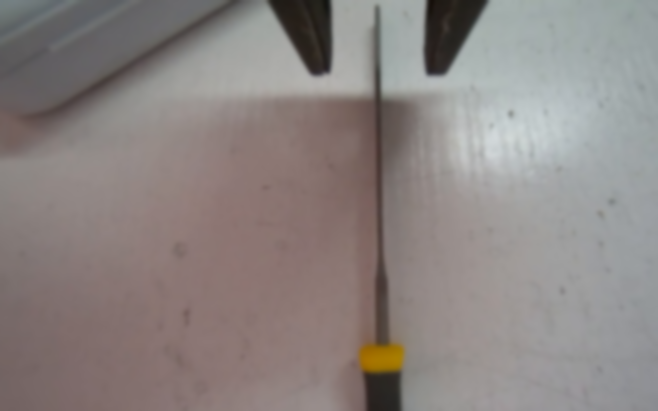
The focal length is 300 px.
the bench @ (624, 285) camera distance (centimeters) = 8
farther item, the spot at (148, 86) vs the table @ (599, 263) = spot at (148, 86)
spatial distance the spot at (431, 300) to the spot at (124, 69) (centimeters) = 14
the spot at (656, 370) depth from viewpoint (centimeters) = 7
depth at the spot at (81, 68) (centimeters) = 12
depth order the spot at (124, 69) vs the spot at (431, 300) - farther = spot at (124, 69)
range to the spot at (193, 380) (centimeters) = 10
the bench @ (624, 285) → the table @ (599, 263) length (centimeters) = 1
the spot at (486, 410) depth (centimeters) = 8
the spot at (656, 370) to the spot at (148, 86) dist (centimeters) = 20
